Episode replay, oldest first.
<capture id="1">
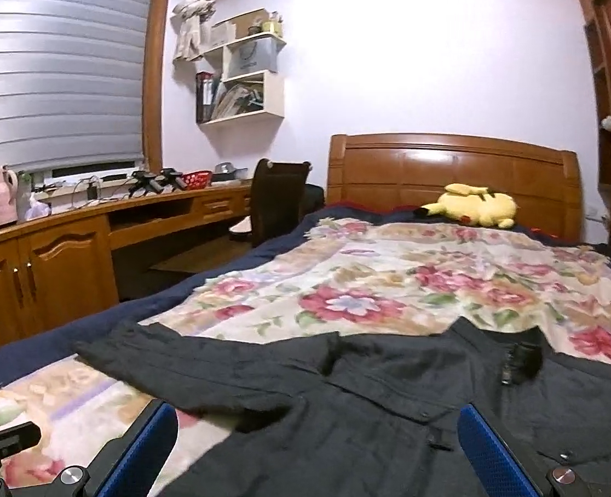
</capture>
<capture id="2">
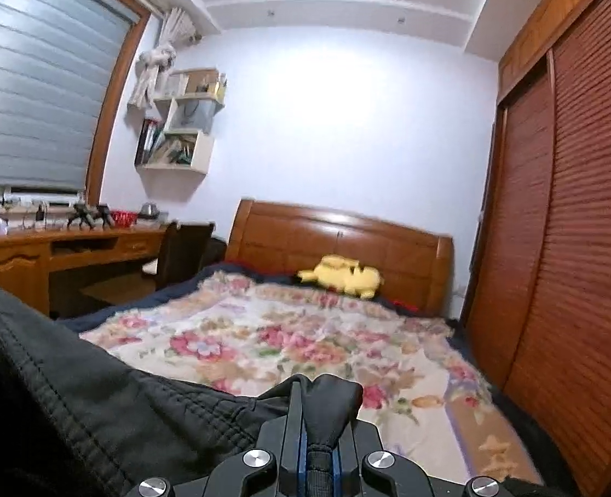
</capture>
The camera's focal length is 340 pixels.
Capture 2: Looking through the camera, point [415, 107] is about 2.10m away.
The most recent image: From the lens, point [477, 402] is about 0.74m away.
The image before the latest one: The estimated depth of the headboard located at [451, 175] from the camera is 1.61m.
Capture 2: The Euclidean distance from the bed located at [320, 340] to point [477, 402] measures 0.62m.
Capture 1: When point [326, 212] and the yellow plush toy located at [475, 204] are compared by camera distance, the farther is point [326, 212].
